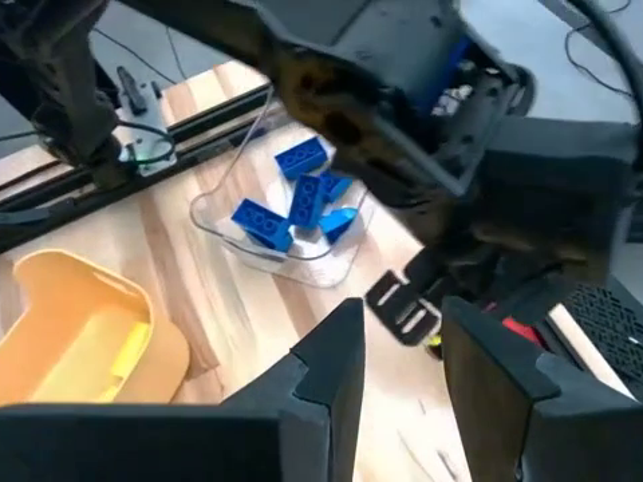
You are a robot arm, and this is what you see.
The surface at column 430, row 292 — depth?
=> 12.2 inches
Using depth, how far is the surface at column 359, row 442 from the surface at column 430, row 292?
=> 8.1 inches
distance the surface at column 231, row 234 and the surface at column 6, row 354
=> 10.2 inches
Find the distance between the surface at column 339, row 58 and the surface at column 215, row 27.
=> 3.1 inches
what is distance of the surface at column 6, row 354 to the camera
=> 17.9 inches
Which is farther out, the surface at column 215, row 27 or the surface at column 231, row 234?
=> The surface at column 231, row 234
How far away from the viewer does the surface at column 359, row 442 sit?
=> 16.8 inches
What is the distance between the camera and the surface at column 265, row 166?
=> 24.0 inches
